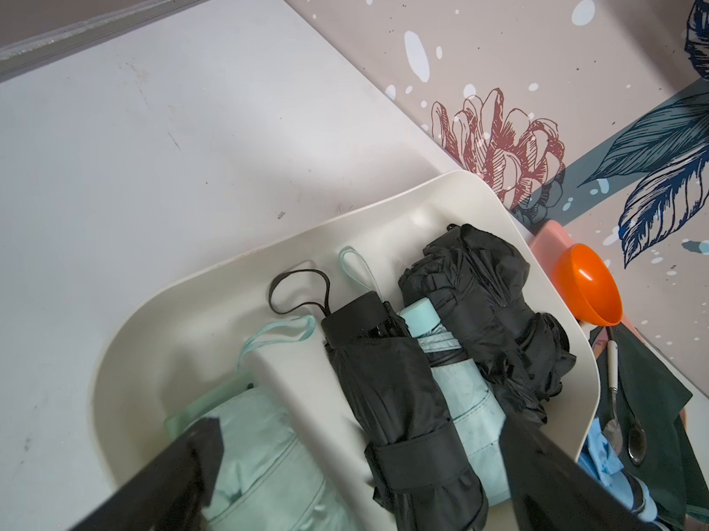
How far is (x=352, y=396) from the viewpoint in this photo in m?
0.231

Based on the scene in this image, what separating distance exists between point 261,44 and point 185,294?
0.320 m

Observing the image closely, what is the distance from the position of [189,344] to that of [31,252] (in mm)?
108

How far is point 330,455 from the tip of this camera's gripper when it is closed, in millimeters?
156

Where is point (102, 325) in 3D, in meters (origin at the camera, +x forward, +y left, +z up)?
(0.195, 0.160, -0.036)

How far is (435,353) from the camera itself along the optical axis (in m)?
0.248

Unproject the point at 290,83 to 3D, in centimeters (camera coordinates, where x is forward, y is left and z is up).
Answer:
(35.5, 7.5, 20.5)

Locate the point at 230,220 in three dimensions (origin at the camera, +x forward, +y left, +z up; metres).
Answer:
(0.259, 0.106, 0.037)

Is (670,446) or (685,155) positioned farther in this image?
(670,446)

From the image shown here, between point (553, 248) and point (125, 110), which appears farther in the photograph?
point (553, 248)

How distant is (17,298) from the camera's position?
18.2 cm

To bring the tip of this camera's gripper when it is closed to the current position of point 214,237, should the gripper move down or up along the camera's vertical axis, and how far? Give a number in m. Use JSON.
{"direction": "up", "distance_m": 0.070}

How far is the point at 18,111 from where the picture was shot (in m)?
0.216

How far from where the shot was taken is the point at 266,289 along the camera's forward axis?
0.247 metres

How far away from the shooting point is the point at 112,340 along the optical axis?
0.433 feet

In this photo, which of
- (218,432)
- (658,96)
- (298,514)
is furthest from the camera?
(658,96)

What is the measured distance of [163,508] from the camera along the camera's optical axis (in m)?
0.071

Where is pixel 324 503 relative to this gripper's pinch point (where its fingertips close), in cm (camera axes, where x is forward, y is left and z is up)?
(6.8, 1.9, -7.2)

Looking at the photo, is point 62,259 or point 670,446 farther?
point 670,446

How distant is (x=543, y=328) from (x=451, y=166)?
259mm

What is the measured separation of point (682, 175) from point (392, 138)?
0.419m

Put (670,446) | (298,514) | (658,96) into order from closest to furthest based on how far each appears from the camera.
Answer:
(298,514) → (658,96) → (670,446)

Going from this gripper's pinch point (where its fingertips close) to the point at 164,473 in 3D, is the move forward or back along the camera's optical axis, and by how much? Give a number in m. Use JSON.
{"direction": "back", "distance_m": 0.024}

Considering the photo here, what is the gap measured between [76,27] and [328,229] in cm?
34.5

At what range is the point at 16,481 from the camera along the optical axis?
157 mm

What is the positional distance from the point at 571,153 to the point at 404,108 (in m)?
0.266

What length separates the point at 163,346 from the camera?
0.203 meters
